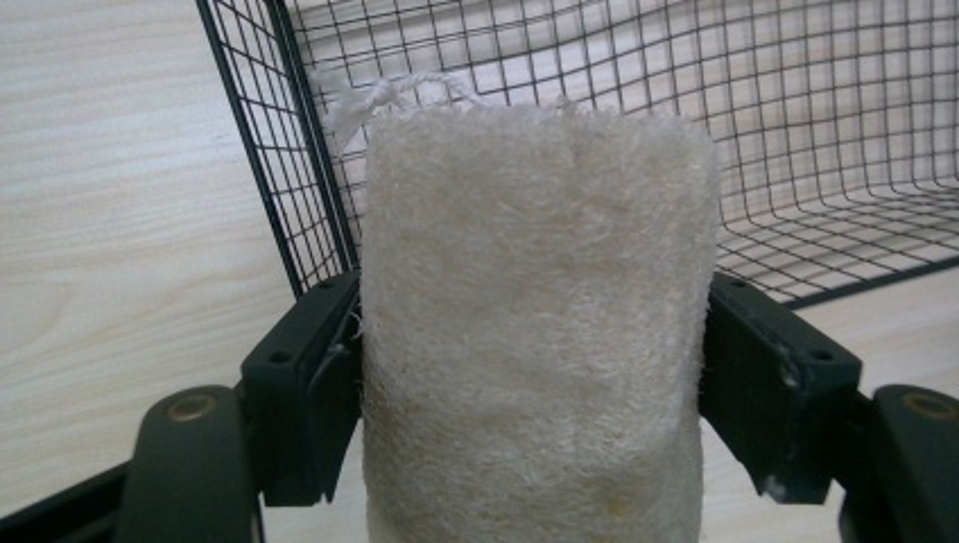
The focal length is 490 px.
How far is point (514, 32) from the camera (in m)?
0.210
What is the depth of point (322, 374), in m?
0.071
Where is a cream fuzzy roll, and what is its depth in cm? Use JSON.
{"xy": [541, 220], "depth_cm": 6.8}
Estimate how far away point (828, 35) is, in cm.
22.8
